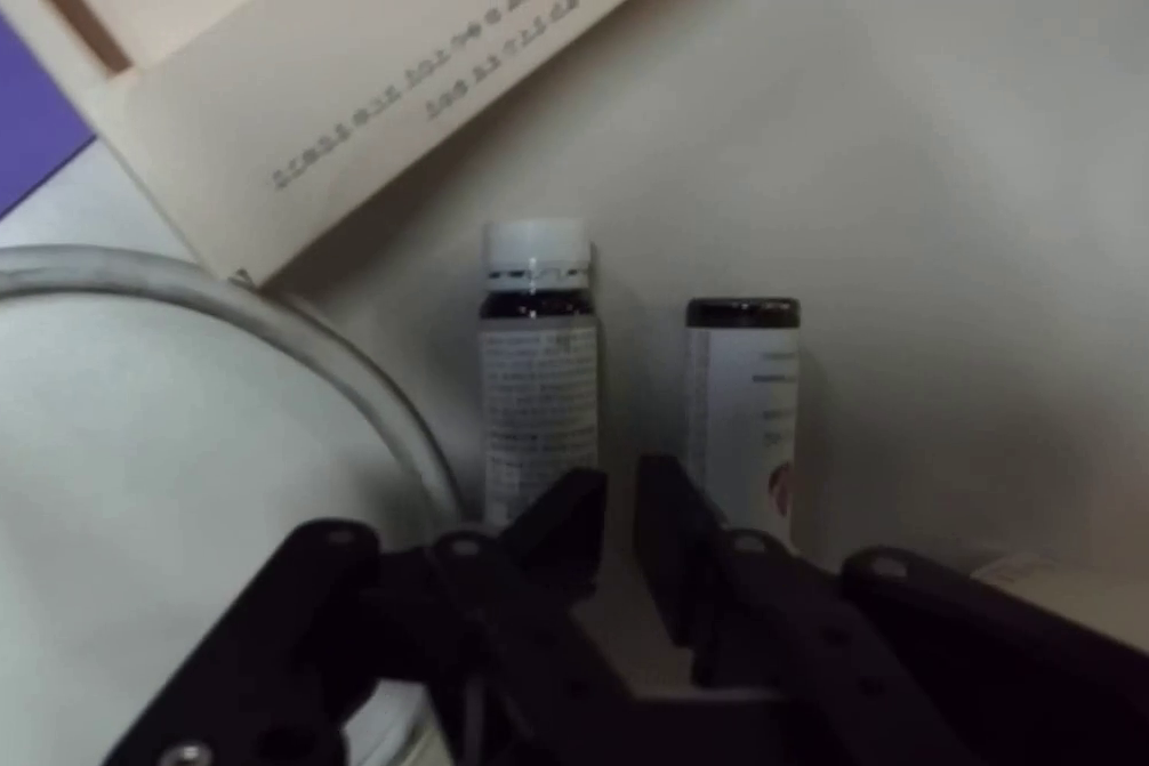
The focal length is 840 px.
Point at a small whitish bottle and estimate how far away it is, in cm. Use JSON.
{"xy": [536, 317], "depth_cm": 16.5}
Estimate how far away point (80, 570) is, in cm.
16.4
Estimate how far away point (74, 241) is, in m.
0.16
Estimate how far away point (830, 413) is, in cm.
21.2
